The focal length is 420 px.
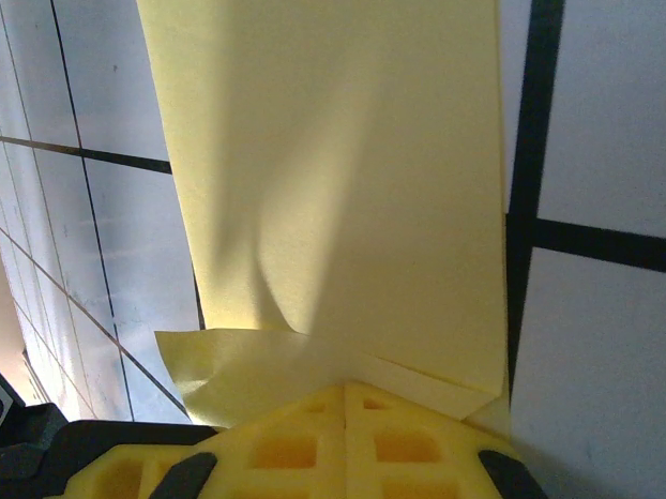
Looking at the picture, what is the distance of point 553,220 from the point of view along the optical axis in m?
0.06

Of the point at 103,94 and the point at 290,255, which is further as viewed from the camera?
the point at 103,94

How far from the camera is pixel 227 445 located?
2.60 inches

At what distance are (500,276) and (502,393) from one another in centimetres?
1.9

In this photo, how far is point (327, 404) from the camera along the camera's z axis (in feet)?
0.26

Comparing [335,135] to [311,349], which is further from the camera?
[311,349]

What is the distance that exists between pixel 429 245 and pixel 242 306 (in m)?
0.07

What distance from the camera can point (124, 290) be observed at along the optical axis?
19.4 cm

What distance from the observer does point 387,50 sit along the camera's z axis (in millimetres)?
66

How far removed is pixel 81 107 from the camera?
7.03 inches

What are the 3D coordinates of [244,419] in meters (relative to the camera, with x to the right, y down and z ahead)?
(-0.025, 0.049, 0.121)

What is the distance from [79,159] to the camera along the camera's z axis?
19.8 centimetres

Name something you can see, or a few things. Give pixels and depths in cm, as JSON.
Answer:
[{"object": "paper", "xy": [346, 150], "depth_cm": 7.7}]

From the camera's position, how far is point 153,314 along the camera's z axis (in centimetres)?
17.4

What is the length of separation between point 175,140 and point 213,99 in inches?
1.00

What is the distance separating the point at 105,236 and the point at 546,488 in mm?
196

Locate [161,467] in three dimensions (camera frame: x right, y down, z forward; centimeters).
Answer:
(-4.1, 5.2, 9.9)

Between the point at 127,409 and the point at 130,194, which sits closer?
the point at 130,194
